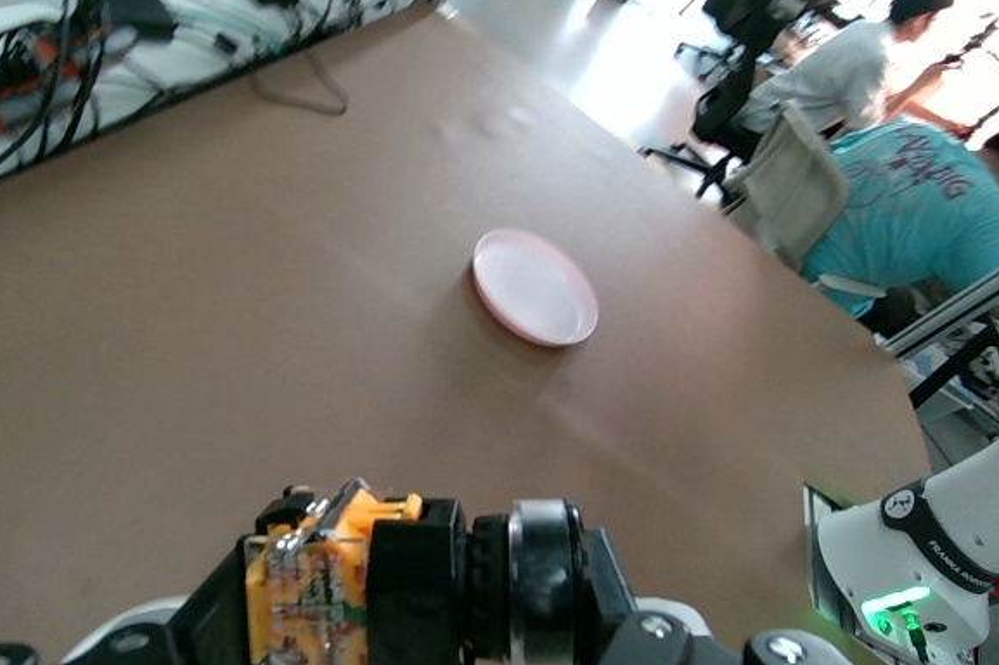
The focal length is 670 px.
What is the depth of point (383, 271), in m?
0.765
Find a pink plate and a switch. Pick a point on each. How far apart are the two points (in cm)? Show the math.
Pink plate: at (534, 290), depth ~ 86.2 cm
Switch: at (312, 601), depth ~ 12.7 cm
Difference across the image ~ 13.6 cm
Depth difference = 86.2 - 12.7 = 73.5 cm
Distance = sqrt(difference across the image**2 + depth difference**2) = sqrt(13.6**2 + 73.5**2) = 74.7 cm
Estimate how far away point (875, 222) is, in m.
1.572
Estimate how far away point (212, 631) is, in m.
0.119
